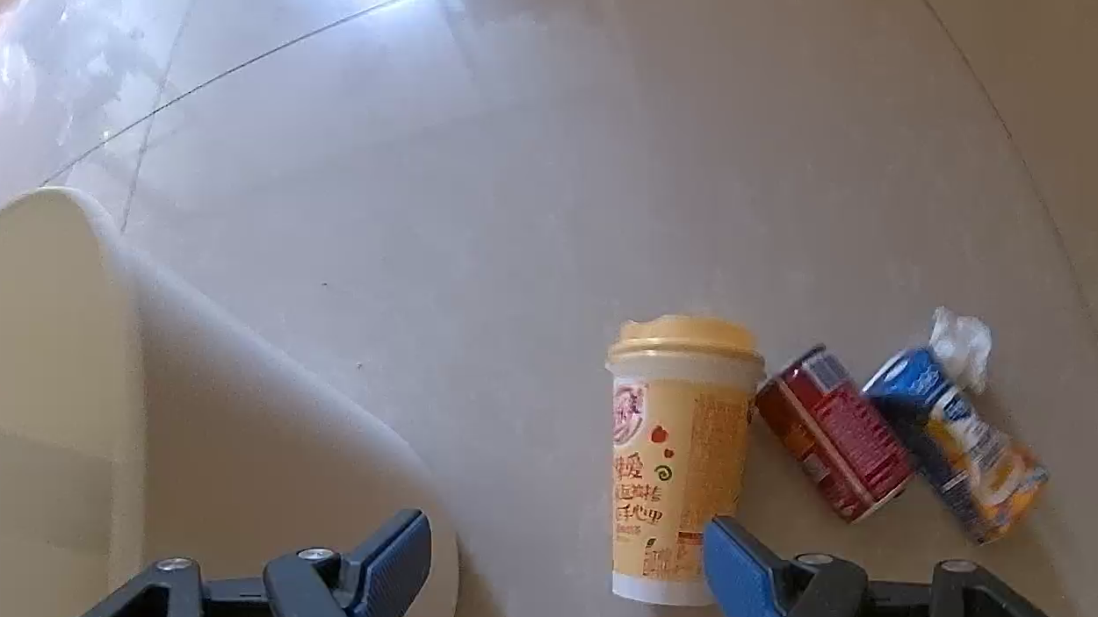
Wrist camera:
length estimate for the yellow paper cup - 141 mm
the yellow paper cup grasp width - 65 mm
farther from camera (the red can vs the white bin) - the red can
